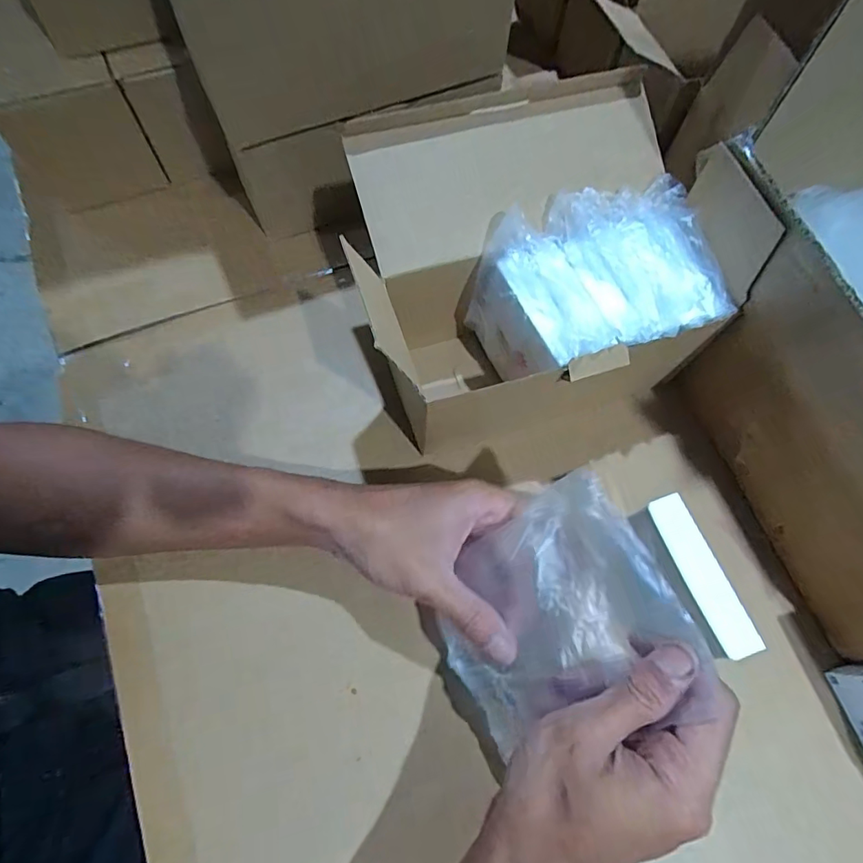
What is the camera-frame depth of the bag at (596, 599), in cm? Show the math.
Opposite edges: (544, 485), (680, 726)
True size parallel to the image plane ~ 14.7 cm
Size in pixels = sqrt((680 - 544)**2 + (726 - 485)**2) = 277 px
Focal length ~ 500 px
Distance = focal length * true size / size in pixels = 500 * 14.7 / 277 = 26.5 cm
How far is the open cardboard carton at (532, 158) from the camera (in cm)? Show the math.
Opposite edges: (372, 336), (780, 221)
True size parallel to the image plane ~ 29.9 cm
Size in pixels = sqrt((780 - 372)**2 + (336 - 221)**2) = 424 px
Distance = focal length * true size / size in pixels = 500 * 29.9 / 424 = 35.3 cm
